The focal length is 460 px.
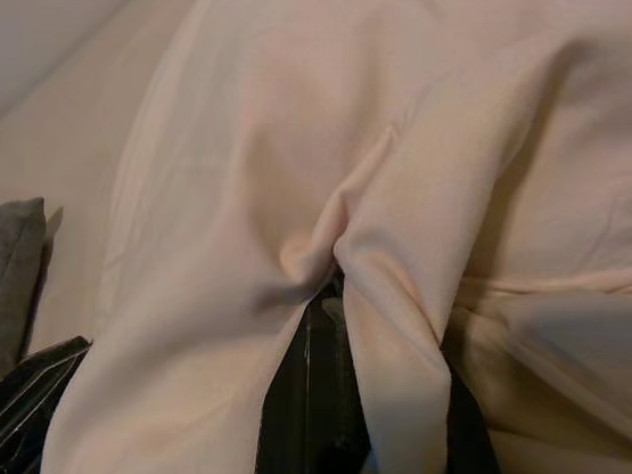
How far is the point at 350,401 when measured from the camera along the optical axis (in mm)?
68

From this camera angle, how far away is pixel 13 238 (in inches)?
20.93

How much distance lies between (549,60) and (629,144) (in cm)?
2.2

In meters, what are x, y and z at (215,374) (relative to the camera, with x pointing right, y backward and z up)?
(-0.022, -0.102, -0.030)

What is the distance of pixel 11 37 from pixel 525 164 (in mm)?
1095

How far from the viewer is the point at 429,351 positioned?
0.219ft

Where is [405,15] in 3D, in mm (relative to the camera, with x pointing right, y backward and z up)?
(23, -119, 57)

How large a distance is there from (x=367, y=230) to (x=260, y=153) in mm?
40

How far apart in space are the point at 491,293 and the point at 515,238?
0.038 feet

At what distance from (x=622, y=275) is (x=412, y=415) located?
1.99 inches

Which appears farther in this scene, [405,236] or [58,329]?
[58,329]

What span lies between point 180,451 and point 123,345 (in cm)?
2.9

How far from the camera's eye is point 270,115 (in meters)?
0.113

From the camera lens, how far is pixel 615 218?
0.086 meters

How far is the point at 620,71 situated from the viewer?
0.076 meters

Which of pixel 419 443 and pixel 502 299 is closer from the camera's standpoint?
pixel 419 443

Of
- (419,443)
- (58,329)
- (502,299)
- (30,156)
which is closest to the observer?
(419,443)

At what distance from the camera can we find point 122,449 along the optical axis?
102mm

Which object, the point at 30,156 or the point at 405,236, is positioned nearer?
the point at 405,236

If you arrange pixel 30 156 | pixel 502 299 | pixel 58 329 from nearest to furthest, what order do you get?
pixel 502 299
pixel 58 329
pixel 30 156

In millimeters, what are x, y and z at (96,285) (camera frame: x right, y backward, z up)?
(-227, -472, -50)

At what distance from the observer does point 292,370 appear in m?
0.071

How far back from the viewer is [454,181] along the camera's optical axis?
0.250ft
